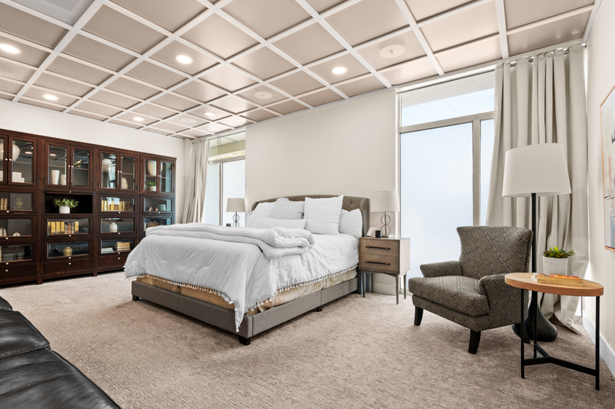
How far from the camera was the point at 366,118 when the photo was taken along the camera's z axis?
186 inches

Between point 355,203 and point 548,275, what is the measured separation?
2.56 metres

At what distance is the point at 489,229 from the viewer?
3.02 metres

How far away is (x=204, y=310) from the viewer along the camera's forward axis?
2798mm

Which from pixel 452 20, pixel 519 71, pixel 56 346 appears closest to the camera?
pixel 56 346

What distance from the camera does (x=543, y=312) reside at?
10.8 ft

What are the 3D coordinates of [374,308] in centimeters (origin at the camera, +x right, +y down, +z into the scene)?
(74, 117, 362)

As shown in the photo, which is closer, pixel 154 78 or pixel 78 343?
pixel 78 343

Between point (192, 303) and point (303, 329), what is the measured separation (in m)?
1.05

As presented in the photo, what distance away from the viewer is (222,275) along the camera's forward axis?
265 centimetres

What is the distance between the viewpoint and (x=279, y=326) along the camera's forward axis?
292 centimetres

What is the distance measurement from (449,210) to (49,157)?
5897 mm

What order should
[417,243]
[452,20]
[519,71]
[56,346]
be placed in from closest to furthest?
[56,346] → [452,20] → [519,71] → [417,243]

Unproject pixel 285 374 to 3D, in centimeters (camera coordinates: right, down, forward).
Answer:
(-15, 111, 206)

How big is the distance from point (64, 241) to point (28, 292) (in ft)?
3.40

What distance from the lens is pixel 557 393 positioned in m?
1.95

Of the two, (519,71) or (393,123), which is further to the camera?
(393,123)

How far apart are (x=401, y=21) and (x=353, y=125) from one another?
6.29 feet

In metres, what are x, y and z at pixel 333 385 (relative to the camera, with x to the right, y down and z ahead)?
(0.15, 1.10, 1.95)

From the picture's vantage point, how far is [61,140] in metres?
4.80

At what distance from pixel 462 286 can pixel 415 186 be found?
2.13 m

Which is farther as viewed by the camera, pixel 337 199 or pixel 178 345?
pixel 337 199

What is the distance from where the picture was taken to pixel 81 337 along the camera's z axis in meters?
2.53
